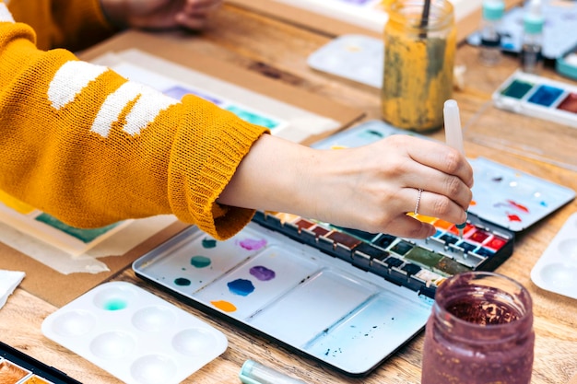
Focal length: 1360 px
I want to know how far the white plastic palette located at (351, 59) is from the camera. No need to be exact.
139 cm
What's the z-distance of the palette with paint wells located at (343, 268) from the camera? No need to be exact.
108 cm
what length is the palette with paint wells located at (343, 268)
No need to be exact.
35 cm
